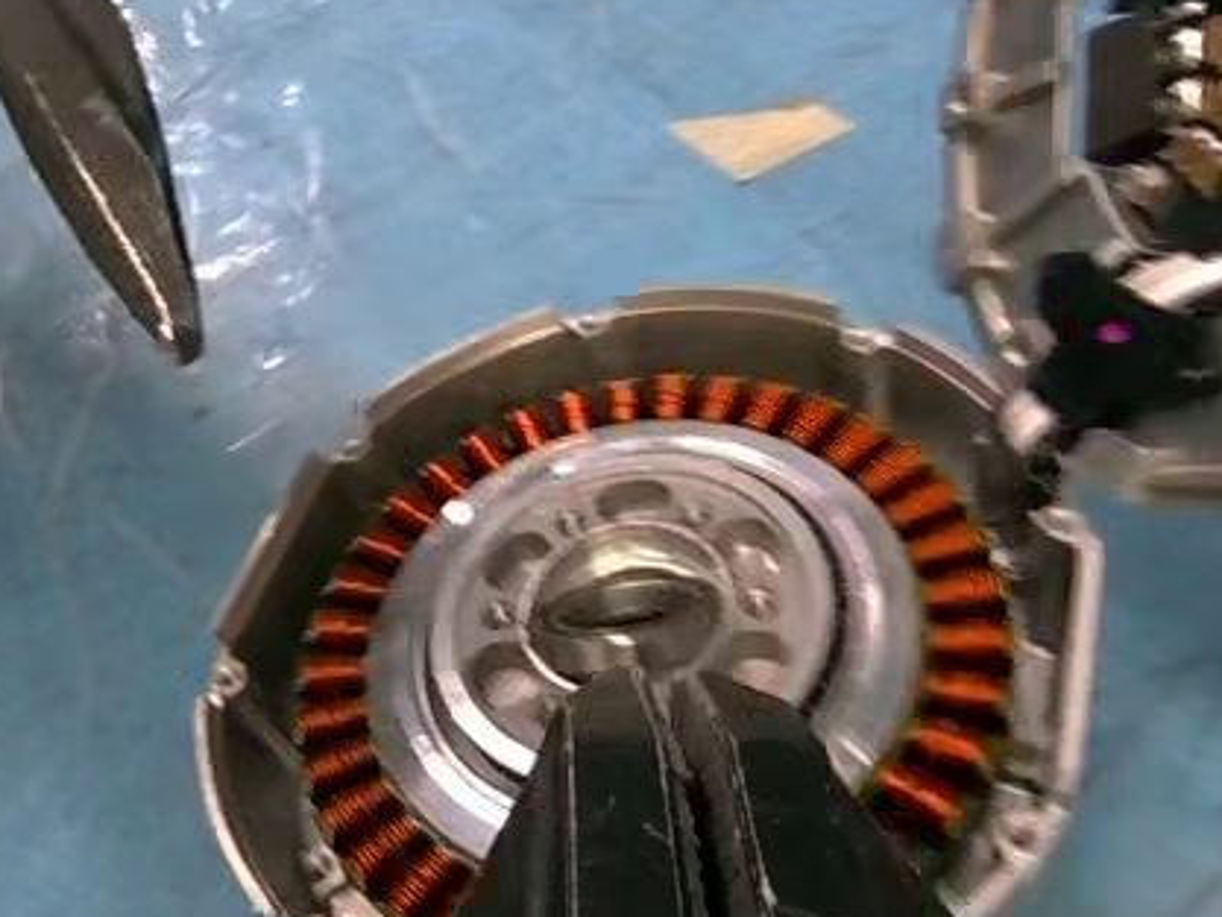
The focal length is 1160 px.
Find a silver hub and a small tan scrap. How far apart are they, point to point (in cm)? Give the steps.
Silver hub: pixel (619, 593), depth ≈ 12.7 cm
Small tan scrap: pixel (757, 139), depth ≈ 21.2 cm
Offset in the image plane ≈ 8.9 cm
Depth offset = 21.2 - 12.7 = 8.5 cm
Total distance = sqrt(offset in the image plane^2 + depth offset^2) = sqrt(8.9^2 + 8.5^2) = 12.3 cm
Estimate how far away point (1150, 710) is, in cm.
13.3
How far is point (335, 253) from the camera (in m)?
0.223
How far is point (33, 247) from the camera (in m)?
0.251
